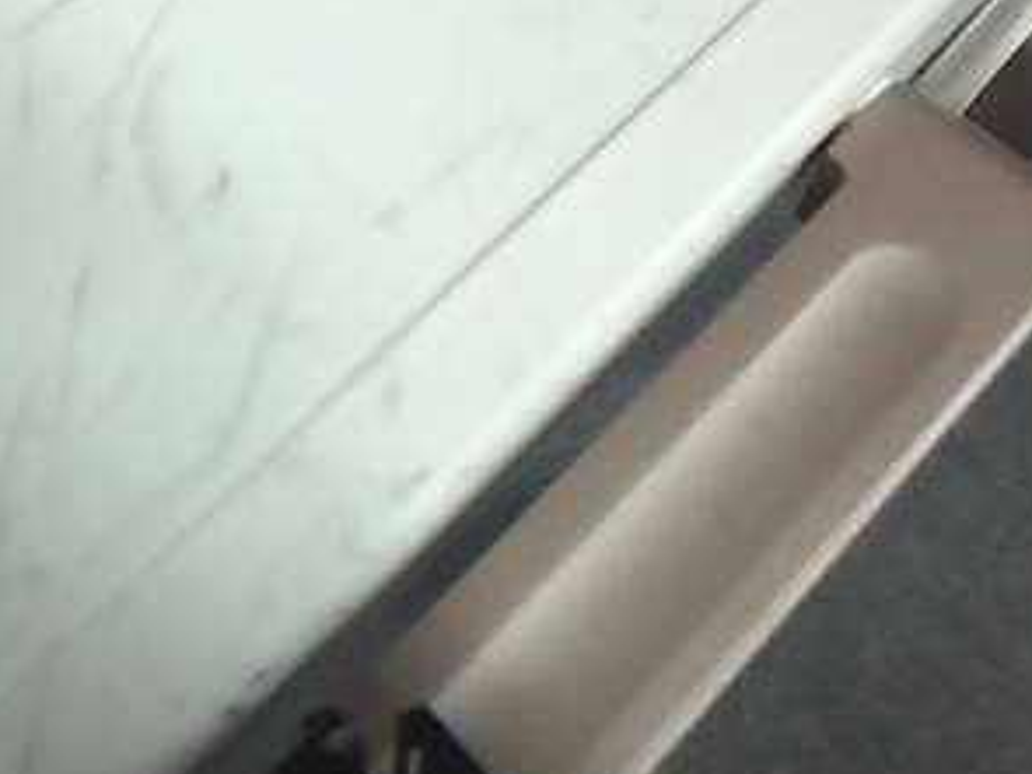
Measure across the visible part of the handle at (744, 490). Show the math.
True size ~ 2.3 cm
Edges: (637, 397), (829, 565)
Size in pixels = sqrt((829 - 637)**2 + (565 - 397)**2) = 255 px
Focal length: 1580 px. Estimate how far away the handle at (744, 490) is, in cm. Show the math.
Distance from the camera = focal length * true size / size in pixels = 1580 * 2.3 / 255 = 14.3 cm
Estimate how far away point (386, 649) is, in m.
0.133
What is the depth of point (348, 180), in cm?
13.6
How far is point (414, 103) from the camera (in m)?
0.139
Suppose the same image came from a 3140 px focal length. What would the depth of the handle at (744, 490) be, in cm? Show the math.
Distance from the camera = focal length * true size / size in pixels = 3140 * 2.3 / 255 = 28.3 cm
